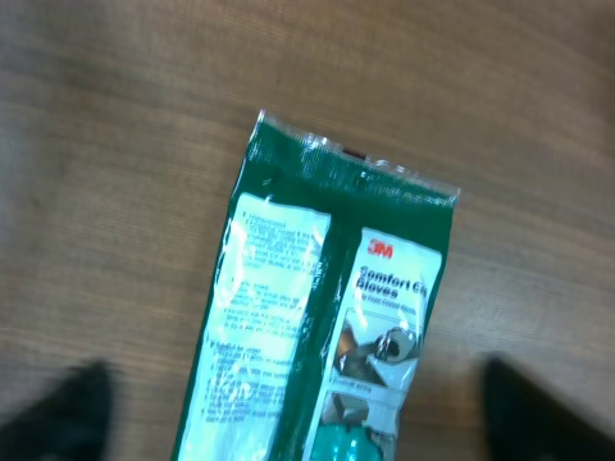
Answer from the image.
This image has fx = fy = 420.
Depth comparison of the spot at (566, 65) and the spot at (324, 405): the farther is the spot at (566, 65).
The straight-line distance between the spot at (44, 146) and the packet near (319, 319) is 16.4 centimeters.
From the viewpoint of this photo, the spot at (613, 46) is 33.5 centimeters away.
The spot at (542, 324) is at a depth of 29.6 centimeters.
